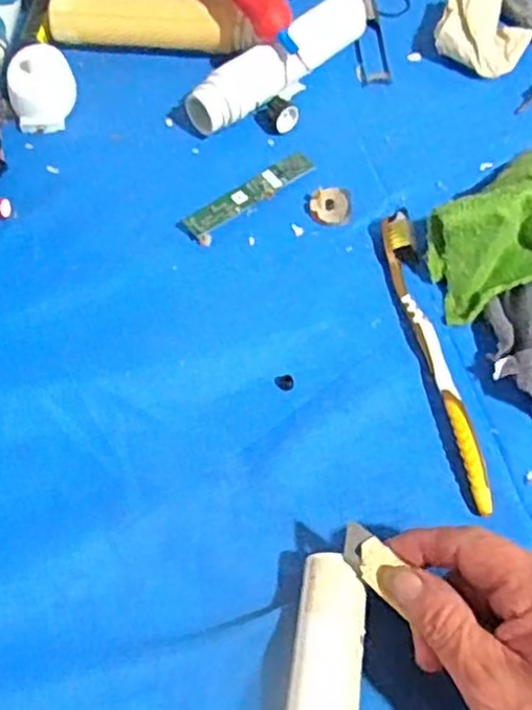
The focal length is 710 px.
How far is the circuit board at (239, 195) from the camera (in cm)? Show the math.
Edges: (188, 236), (310, 159)
Actual span across the line of sight ≈ 9.3 cm
Span in pixels = √((310 − 188)² + (236 − 159)²) = 144 px
Distance = focal length × actual span ÷ span in pixels = 710 × 9.3 ÷ 144 = 45.9 cm
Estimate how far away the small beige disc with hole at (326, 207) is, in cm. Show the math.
Edges: (307, 207), (350, 207)
Actual span across the line of sight ≈ 2.7 cm
Span in pixels = 350 − 307 = 43 px
Distance = focal length × actual span ÷ span in pixels = 710 × 2.7 ÷ 43 = 44.6 cm
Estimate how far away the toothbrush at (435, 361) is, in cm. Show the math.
Edges: (389, 215), (482, 516)
Actual span across the line of sight ≈ 17.6 cm
Span in pixels = √((482 − 389)² + (516 − 215)²) = 315 px
Distance = focal length × actual span ÷ span in pixels = 710 × 17.6 ÷ 315 = 39.7 cm
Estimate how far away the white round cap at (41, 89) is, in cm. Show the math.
Edges: (41, 43), (42, 133)
Actual span across the line of sight ≈ 6.3 cm
Span in pixels = √((42 − 41)² + (133 − 43)²) = 90 px
Distance = focal length × actual span ÷ span in pixels = 710 × 6.3 ÷ 90 = 49.7 cm
